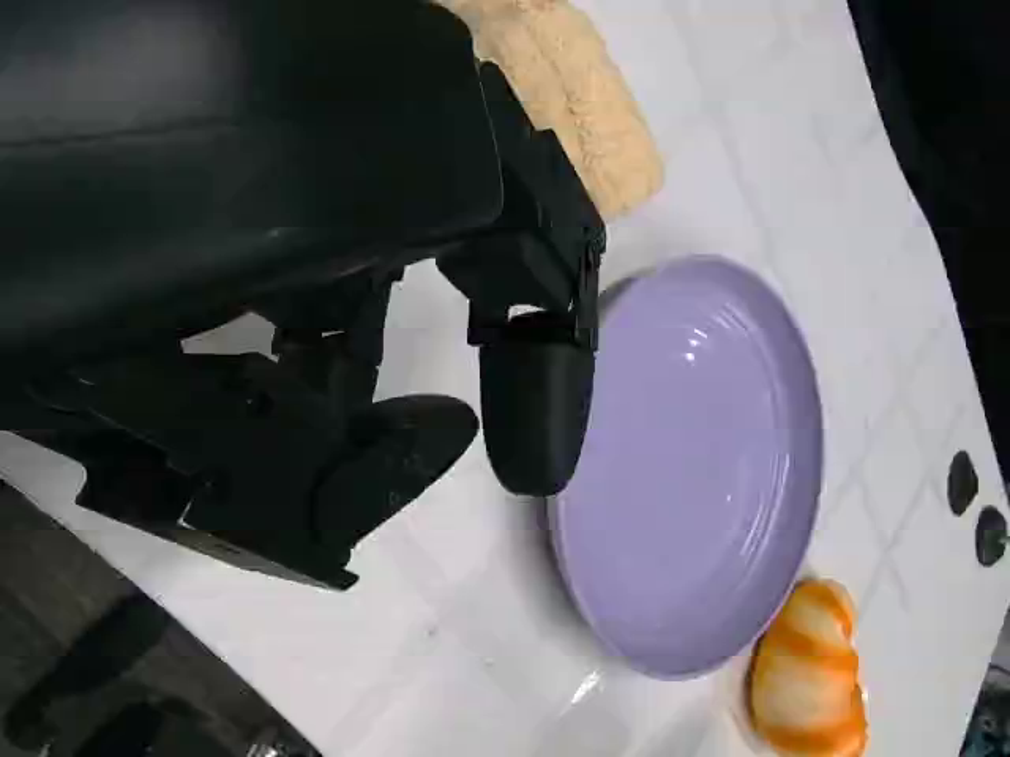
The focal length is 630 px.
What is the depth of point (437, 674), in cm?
24.1
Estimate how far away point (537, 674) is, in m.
0.27
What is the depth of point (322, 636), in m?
0.21
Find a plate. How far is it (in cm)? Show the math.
Position in the image: (685, 513)
Opposite edges: (640, 669), (750, 272)
Span in the image = √((750 - 640)² + (669 - 272)²) = 412 px
Real span ≈ 20.3 cm
Distance from the camera = focal length · real span / span in the image = 630 · 20.3 / 412 = 31.0 cm
